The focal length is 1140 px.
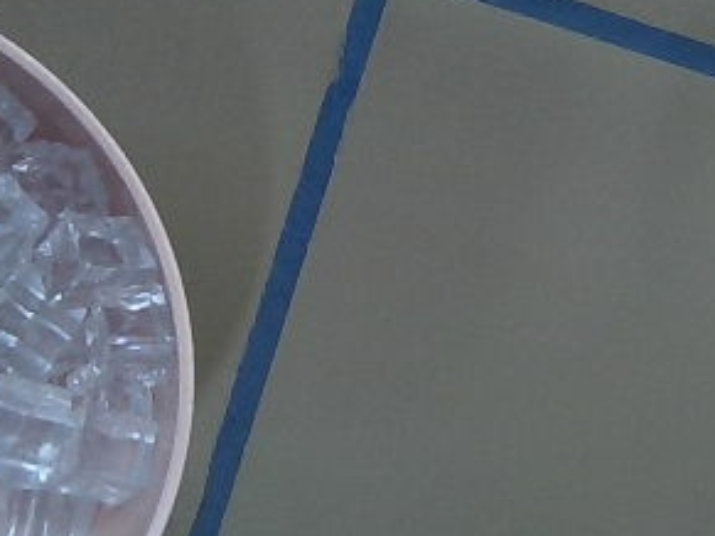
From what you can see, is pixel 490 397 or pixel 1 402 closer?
pixel 1 402

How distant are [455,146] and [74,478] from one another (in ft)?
0.525

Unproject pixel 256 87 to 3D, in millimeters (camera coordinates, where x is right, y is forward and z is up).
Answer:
(-33, 377, 60)

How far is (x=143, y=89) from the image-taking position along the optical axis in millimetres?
376

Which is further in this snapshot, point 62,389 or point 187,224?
point 187,224

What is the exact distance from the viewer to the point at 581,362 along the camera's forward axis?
38.6cm

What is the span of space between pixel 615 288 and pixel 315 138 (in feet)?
0.373

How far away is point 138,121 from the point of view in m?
0.377

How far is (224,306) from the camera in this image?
38.2 centimetres

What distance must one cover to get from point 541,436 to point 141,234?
0.507 feet

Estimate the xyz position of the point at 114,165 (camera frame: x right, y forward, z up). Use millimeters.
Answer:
(-60, 283, 25)

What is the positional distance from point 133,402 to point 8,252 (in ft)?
0.183

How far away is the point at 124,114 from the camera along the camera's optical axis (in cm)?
37.6

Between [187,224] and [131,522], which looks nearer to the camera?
[131,522]

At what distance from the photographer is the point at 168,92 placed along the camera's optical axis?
1.234ft

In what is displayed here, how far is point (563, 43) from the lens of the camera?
1.239 feet

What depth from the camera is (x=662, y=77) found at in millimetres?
379

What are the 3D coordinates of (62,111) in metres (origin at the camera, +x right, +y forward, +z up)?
(-0.075, 0.292, 0.040)

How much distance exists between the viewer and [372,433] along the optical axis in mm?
386

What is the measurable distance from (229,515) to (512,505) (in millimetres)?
96

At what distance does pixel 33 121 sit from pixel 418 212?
12.8 cm
